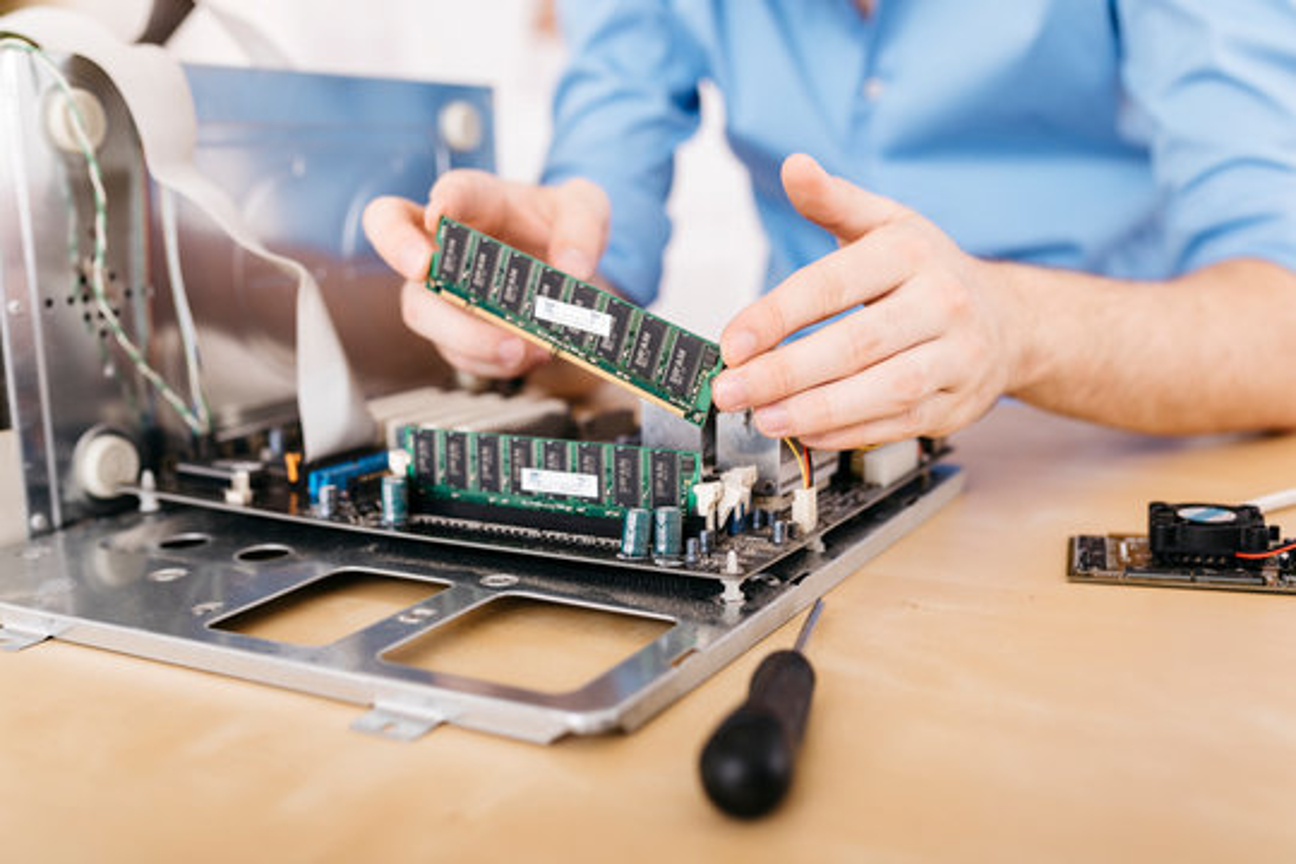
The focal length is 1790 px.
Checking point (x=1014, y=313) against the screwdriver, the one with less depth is the screwdriver.
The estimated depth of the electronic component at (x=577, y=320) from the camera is 780 mm.
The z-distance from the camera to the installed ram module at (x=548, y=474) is 766 mm.
